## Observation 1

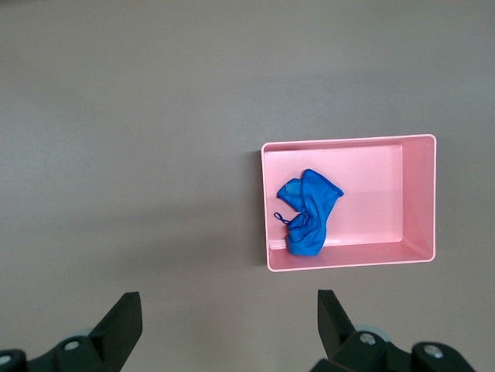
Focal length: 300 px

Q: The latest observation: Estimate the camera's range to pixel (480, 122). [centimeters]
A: Roughly 63.3 cm.
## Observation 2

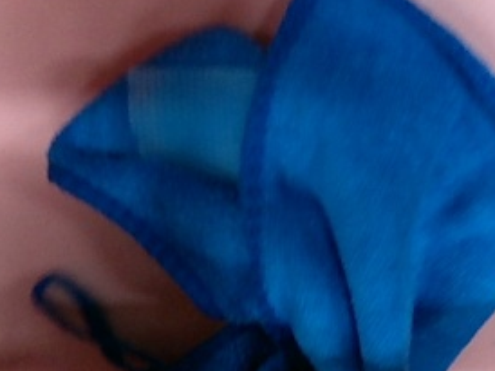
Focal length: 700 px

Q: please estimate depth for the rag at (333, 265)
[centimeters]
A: It's roughly 16.6 cm from the lens.
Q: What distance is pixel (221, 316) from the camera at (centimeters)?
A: It's roughly 18.4 cm from the lens.
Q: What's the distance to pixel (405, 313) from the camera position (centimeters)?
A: Maybe 16.2 cm.
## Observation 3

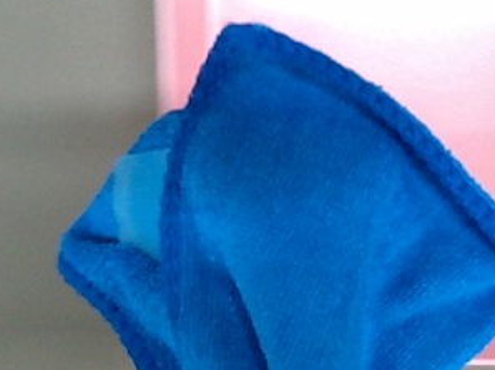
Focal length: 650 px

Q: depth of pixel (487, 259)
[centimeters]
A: 14.8 cm.
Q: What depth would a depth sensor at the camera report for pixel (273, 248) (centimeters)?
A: Close to 15.0 cm.
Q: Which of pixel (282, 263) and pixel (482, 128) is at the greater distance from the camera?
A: It would be pixel (482, 128).
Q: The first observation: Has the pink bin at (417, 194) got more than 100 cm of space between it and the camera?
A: no
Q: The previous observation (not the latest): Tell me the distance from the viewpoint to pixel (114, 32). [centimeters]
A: It's about 17.7 cm away.
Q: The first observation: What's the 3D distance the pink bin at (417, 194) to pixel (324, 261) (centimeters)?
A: Around 23.1 cm, point to point.
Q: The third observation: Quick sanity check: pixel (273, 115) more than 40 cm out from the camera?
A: no
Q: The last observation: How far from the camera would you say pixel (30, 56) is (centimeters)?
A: Roughly 43.7 cm.
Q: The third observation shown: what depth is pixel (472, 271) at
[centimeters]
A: Close to 14.9 cm.
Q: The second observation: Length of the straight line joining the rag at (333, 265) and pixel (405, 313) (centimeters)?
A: About 2.0 cm apart.
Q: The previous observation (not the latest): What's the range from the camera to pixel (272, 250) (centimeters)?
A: That's 16.7 cm.
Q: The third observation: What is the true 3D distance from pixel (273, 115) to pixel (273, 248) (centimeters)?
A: Estimated: 3.3 cm.
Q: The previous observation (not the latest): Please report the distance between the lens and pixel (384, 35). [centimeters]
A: Estimated at 16.0 cm.
